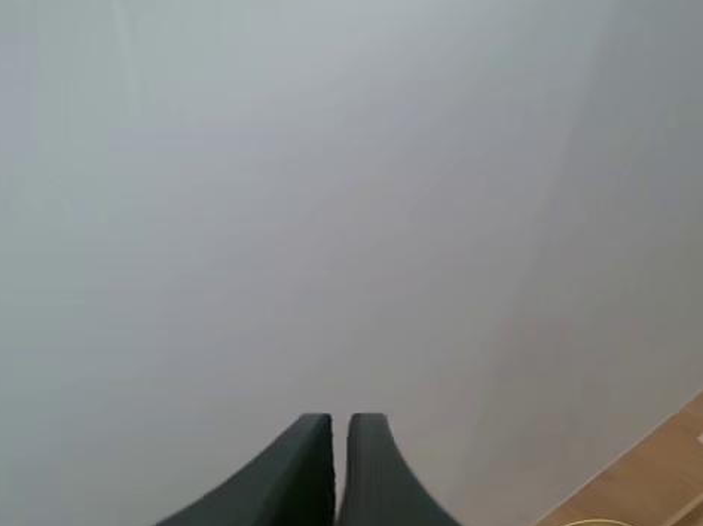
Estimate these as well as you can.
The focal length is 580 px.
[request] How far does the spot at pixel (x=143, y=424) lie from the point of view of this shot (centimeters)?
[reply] 60.9 cm
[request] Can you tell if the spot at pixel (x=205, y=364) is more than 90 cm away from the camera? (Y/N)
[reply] N
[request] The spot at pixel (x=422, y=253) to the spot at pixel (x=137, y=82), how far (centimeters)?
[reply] 32.5 cm
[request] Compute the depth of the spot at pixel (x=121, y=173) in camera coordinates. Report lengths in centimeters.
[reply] 57.7 cm
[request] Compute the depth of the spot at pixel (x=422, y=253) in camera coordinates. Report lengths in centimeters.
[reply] 62.4 cm
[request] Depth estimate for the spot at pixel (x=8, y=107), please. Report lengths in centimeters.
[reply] 55.9 cm
